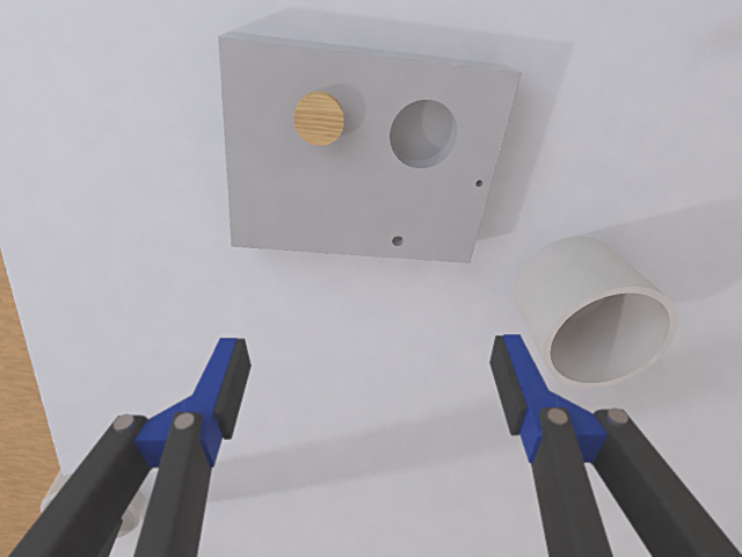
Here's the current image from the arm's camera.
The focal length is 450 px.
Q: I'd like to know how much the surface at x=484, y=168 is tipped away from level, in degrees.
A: 0 degrees
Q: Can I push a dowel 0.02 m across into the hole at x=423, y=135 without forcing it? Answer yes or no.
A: Yes
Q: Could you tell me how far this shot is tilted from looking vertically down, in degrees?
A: 33 degrees
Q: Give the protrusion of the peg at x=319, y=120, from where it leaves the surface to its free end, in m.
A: 0.01 m
